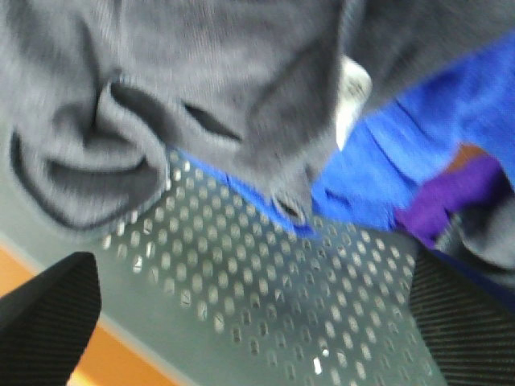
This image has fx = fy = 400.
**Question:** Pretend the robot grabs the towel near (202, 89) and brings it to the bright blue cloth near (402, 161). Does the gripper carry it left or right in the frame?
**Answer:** Right

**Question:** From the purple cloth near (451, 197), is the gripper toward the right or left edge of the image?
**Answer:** Left

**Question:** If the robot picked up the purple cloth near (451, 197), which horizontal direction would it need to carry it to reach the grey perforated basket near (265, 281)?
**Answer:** Left

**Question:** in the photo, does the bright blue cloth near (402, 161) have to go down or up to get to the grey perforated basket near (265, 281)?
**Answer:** Down

